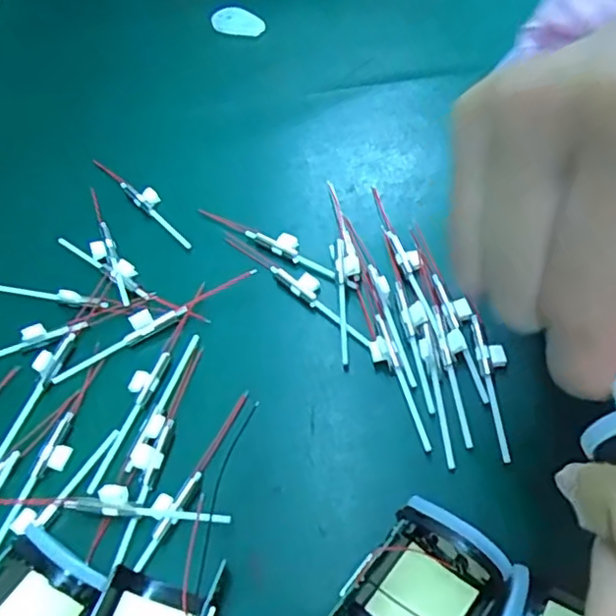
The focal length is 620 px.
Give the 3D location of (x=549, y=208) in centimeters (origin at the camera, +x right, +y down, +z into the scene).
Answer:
(4.9, -2.0, 12.5)

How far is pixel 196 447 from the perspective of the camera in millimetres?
229

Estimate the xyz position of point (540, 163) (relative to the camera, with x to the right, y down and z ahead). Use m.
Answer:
(0.047, -0.029, 0.125)

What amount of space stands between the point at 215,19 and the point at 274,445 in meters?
0.286

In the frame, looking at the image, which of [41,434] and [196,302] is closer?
[41,434]

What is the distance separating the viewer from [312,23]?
0.403 metres

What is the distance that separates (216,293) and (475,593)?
0.496ft

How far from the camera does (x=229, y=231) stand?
0.292 metres

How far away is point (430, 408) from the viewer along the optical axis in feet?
0.752

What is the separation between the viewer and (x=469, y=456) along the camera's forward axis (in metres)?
0.218

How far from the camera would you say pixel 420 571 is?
0.632ft

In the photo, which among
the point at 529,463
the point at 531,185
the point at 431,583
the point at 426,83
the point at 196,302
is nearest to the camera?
the point at 531,185

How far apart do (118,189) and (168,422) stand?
0.459 feet

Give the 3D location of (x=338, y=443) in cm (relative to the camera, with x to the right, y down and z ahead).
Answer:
(1.1, 5.0, 22.7)

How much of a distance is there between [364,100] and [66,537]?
268 mm

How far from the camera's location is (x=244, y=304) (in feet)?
0.868

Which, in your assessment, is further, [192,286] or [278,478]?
[192,286]

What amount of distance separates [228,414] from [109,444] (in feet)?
0.149

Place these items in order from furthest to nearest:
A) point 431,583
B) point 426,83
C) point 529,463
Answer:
point 426,83 → point 529,463 → point 431,583

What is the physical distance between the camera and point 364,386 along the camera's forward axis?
0.787ft

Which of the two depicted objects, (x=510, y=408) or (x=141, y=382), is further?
(x=141, y=382)

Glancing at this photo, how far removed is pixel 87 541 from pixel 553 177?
194 mm

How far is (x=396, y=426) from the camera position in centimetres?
22.8
